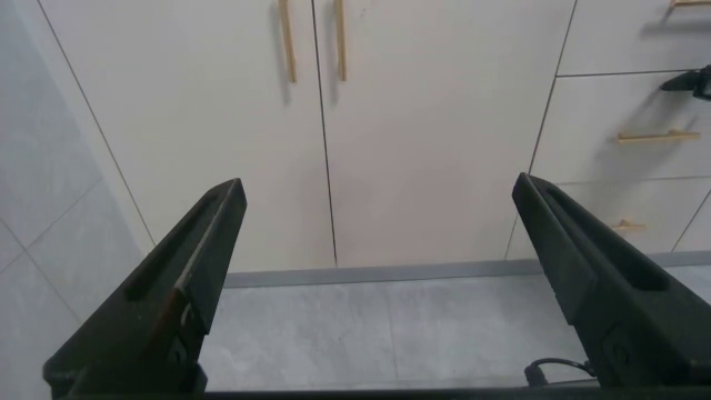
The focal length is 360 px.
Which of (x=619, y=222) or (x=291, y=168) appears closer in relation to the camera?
(x=291, y=168)

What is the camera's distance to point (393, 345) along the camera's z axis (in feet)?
2.73

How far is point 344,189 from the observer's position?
72.3cm

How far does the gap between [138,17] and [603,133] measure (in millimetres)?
817

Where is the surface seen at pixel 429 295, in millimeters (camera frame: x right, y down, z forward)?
(194, 235, 928)

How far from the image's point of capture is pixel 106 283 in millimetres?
658

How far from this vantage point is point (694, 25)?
574mm

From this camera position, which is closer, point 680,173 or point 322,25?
point 322,25

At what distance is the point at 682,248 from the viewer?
885mm

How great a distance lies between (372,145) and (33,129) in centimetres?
52.5

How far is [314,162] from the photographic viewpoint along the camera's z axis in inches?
26.83

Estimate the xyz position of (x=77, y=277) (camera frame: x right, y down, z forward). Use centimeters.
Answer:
(-45.7, 12.2, 58.9)

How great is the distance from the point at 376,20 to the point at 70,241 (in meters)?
0.60

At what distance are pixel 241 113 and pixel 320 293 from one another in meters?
0.51

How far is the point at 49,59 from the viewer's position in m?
0.54

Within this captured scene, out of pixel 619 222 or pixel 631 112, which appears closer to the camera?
pixel 631 112

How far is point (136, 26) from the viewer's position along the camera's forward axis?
52.2 centimetres

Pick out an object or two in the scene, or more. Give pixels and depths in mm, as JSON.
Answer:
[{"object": "double cabinet doors", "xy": [322, 122], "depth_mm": 634}]
